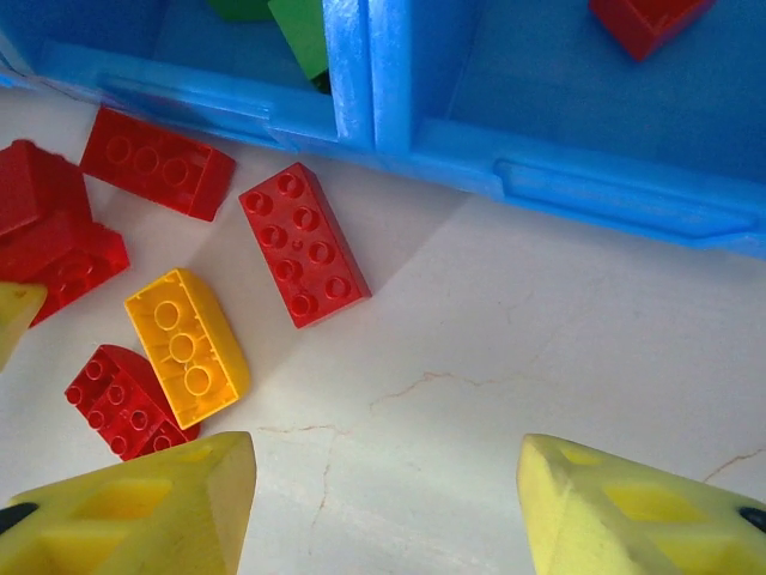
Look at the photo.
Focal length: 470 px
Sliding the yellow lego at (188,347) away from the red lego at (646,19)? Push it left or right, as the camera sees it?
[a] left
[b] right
a
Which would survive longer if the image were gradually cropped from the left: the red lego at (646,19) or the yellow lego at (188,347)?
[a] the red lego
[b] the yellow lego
a
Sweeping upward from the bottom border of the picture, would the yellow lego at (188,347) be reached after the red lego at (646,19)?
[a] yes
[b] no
b
